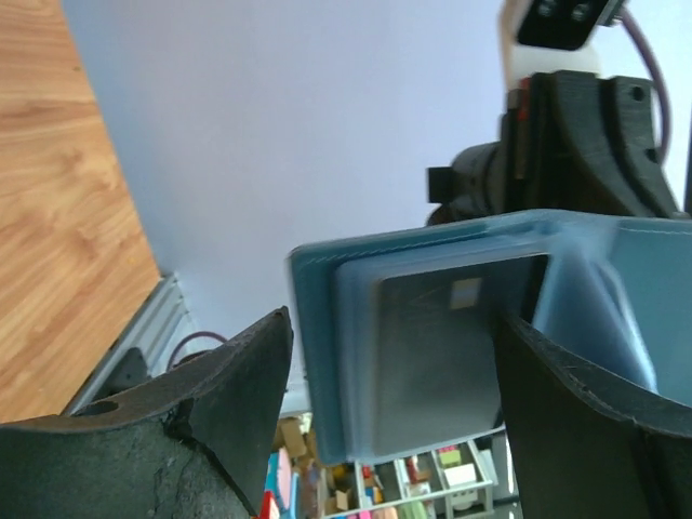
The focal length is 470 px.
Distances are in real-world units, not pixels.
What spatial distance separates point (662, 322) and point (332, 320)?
110mm

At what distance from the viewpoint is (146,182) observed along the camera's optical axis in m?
0.731

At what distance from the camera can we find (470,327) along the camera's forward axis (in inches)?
5.48

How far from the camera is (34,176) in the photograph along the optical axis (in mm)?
488

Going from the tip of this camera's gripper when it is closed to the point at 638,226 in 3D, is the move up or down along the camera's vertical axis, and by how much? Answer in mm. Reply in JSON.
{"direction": "up", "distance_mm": 29}

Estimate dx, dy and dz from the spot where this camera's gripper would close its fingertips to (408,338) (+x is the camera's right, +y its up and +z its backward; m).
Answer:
(0.003, -0.004, 0.013)

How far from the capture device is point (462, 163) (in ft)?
1.027

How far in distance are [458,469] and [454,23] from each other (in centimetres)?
452.1

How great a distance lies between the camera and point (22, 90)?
49.9 centimetres

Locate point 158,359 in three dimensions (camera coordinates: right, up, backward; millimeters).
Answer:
(-260, -140, -682)

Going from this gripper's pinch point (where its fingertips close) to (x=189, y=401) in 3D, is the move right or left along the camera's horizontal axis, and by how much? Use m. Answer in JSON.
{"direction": "left", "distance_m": 0.041}

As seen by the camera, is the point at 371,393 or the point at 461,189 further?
the point at 461,189

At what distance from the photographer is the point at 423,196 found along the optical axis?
0.766 metres

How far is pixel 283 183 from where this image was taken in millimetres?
746

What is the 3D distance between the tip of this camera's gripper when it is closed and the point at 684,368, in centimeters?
10.9

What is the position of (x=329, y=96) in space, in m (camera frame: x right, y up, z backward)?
(-0.023, 0.241, -0.702)

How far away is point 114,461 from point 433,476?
4963 mm

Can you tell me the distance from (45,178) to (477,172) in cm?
44.4

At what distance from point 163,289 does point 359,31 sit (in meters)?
0.481

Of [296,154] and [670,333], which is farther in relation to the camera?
[296,154]

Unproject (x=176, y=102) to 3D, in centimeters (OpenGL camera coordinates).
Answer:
(-23.7, 22.3, -69.2)

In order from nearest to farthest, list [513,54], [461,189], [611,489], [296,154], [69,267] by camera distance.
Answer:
1. [611,489]
2. [513,54]
3. [461,189]
4. [69,267]
5. [296,154]

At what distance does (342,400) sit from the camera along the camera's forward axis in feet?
0.489

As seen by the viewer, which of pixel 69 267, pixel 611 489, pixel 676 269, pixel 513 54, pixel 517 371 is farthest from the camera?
pixel 69 267

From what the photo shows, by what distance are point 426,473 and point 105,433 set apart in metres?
4.989

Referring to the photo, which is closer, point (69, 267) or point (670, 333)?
point (670, 333)

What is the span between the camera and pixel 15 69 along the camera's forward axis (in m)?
0.495
